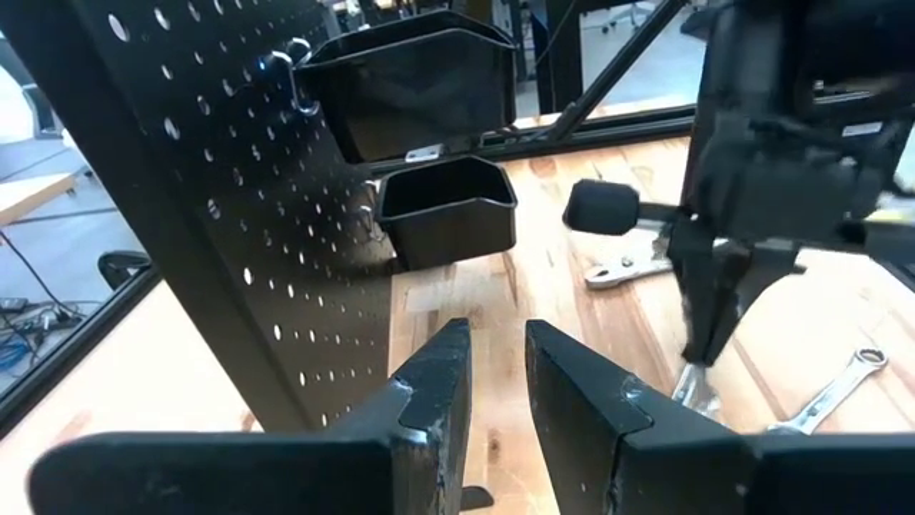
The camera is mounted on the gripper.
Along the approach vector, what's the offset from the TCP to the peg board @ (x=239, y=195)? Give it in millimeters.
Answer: 65 mm or so.
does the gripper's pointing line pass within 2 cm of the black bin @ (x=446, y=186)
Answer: no
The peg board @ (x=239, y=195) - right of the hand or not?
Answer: no
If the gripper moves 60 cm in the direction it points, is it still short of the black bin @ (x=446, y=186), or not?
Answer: no
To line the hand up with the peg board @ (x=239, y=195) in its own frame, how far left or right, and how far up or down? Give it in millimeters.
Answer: Go 89 mm to the left and 21 mm up.
